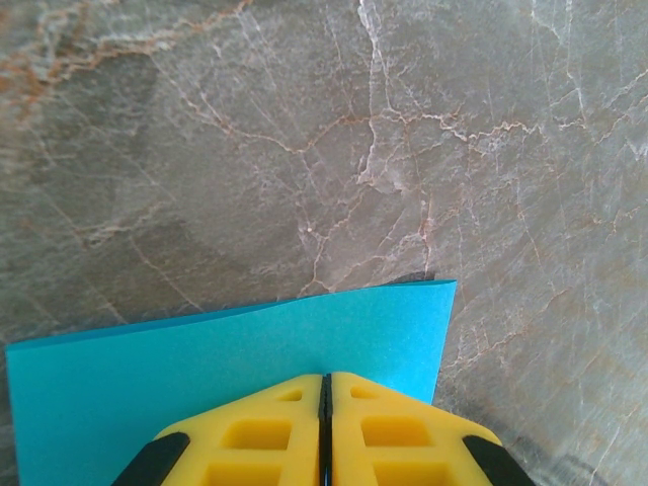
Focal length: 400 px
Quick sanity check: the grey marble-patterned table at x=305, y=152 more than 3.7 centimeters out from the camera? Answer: Yes.
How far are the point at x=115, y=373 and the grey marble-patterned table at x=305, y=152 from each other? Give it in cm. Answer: Roughly 5.0 centimeters.
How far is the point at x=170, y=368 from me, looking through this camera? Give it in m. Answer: Roughly 0.070 meters.
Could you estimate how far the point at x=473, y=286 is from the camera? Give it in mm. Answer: Roughly 116 millimeters.
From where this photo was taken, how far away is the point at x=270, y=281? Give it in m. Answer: Roughly 0.078 meters.
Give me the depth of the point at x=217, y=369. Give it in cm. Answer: Roughly 7.5 centimeters.
